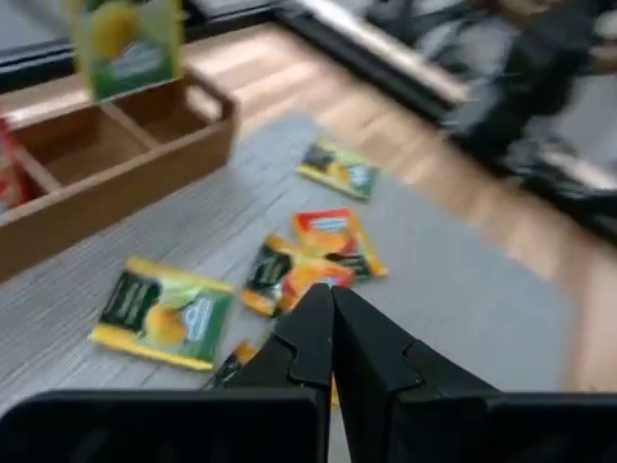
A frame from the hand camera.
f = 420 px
Which of the orange sachet at [327, 245] and the yellow-green sachet at [162, 313] is the camera farther from?
Answer:
The orange sachet, it's more distant.
For point [593, 149] and point [447, 79], which is farther from the camera?
Answer:
Point [593, 149] is further away.
Estimate, in the real 3D scene, the distance from the orange sachet at [327, 245] to the yellow-green sachet at [162, 313]. [cm]
Answer:
approx 14.8 cm
Which is the more faraway one, point [158, 336] or point [400, 79]?
Answer:
The farther one is point [400, 79].
